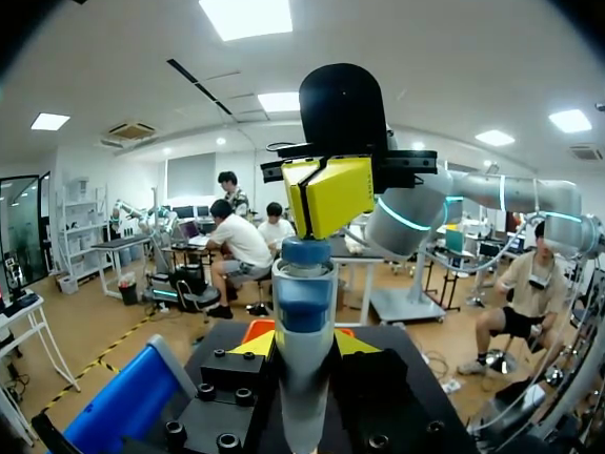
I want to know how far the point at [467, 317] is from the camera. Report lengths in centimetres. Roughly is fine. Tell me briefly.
From the viewpoint of this photo, the point at [467, 317] is 195 centimetres away.

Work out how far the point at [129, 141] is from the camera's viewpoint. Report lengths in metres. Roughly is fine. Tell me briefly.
Along the camera's viewing axis, the point at [129, 141] is 3.31 metres out.

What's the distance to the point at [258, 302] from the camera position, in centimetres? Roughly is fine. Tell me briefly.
The distance from the camera to the point at [258, 302] is 254 centimetres.

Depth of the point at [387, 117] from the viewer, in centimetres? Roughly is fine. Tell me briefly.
The range from the camera to the point at [387, 117] is 315 centimetres.

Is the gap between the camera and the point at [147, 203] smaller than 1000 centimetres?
yes

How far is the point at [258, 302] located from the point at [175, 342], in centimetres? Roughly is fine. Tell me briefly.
Between the point at [258, 302] and the point at [175, 342], the distance is 115 centimetres.

